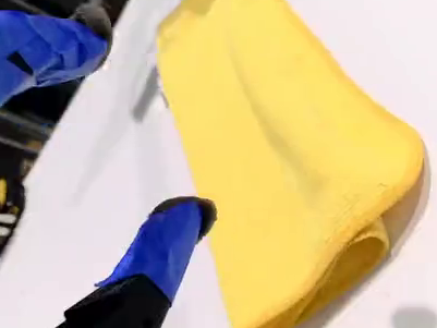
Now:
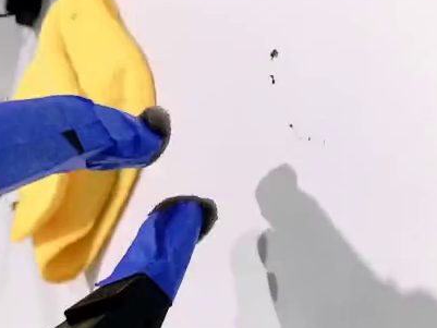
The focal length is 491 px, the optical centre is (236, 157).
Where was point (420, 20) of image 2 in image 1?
out of view
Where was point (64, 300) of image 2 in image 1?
hidden
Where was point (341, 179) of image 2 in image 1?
out of view
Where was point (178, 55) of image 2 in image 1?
[395, 86]
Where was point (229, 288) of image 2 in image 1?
[389, 318]
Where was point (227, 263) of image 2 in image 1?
[394, 298]
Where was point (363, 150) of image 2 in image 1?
out of view
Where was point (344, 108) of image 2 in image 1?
out of view
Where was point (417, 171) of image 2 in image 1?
out of view
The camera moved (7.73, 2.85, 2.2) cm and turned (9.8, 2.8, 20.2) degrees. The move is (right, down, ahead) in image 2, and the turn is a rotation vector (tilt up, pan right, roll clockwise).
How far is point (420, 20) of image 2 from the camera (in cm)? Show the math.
Match in image 1: out of view, so can't triangulate
Depth by eye ≈ 11.6 cm
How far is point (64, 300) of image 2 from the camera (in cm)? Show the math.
Match in image 1: hidden, so can't triangulate
Depth by eye ≈ 29.6 cm
